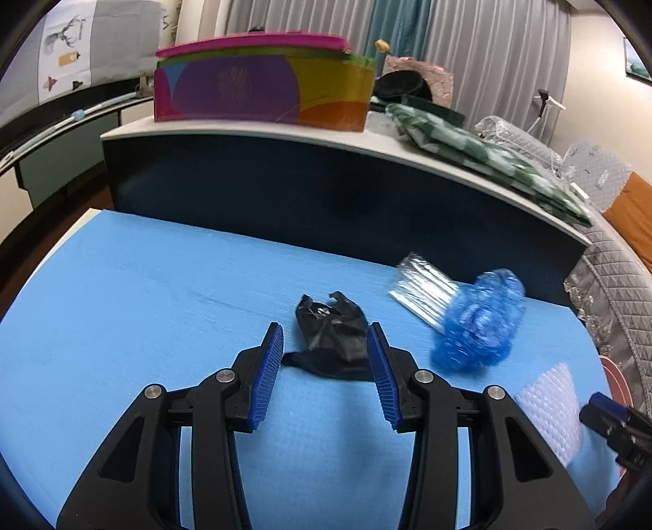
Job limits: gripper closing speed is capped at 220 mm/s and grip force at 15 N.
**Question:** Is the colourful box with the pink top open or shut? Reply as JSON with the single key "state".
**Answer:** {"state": "shut"}

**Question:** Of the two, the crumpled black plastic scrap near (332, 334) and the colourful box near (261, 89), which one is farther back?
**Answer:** The colourful box.

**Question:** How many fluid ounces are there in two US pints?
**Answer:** There are 32 US fluid ounces in two US pints.

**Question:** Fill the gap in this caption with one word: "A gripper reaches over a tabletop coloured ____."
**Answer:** blue

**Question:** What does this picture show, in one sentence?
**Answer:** A black two-fingered gripper is held over a blue surface scattered with crumpled plastic and other scraps, with a raised ledge, curtains and a quilted sofa behind.

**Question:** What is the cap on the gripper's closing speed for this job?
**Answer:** The closing speed is capped at 220 mm/s.

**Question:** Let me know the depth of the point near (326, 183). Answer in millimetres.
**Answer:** Approx. 189 millimeters.

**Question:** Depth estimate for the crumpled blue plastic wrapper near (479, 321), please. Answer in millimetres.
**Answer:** Approx. 143 millimeters.

